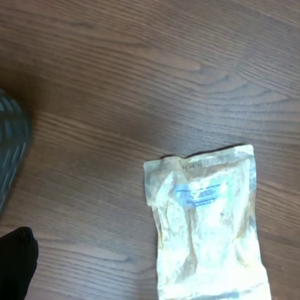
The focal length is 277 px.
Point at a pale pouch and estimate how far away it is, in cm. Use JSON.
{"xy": [206, 219], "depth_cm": 36.3}
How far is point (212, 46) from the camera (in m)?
0.364
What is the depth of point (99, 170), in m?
0.372
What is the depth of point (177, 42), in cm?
36.0
